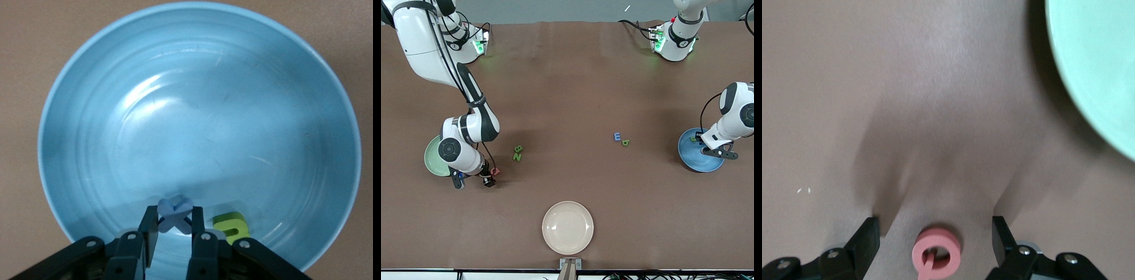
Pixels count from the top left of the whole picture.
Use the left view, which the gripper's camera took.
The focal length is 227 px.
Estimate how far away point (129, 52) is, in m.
0.14
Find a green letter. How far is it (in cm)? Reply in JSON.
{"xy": [231, 225], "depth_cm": 16.3}
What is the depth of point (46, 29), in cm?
15.0
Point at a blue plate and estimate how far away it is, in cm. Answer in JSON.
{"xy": [105, 116], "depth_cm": 15.6}
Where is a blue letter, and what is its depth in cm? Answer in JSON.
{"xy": [175, 214], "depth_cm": 14.6}
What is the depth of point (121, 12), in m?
0.14
